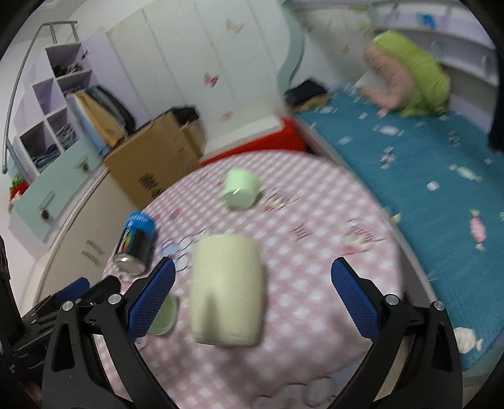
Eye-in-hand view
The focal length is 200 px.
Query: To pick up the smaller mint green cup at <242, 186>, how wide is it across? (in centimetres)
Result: 5.8
